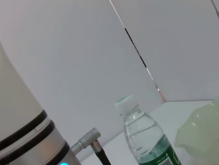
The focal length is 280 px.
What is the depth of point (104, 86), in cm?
89.6
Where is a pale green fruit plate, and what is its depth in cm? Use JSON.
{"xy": [212, 134], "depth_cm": 54.0}
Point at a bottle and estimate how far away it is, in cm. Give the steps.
Location: (149, 155)
Endpoints: (134, 158), (167, 138)
Size in pixels = sqrt((167 - 134)**2 + (158 - 138)**2) = 39 px
Real size ~ 5.8 cm
Distance = focal length * real size / size in pixels = 280 * 5.8 / 39 = 41.6 cm
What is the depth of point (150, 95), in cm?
96.3
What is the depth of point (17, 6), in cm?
79.4
